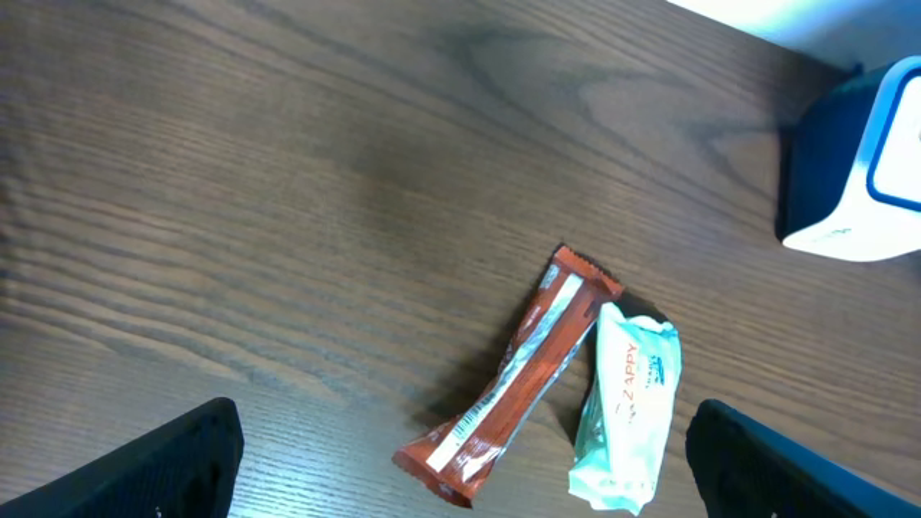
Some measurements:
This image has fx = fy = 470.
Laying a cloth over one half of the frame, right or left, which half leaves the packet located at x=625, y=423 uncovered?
Left.

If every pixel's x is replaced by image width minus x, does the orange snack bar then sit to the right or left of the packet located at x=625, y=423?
Right.

